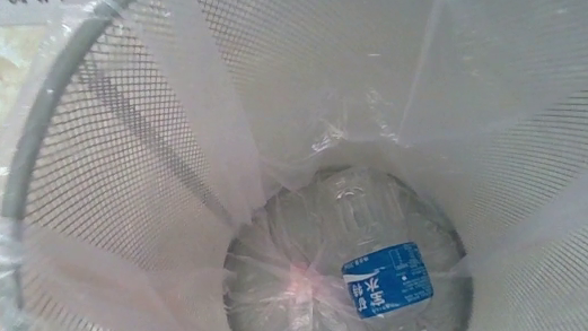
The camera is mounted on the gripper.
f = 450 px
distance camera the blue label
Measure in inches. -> Approx. 13.4 inches.
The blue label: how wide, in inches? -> Approx. 2.4 inches.
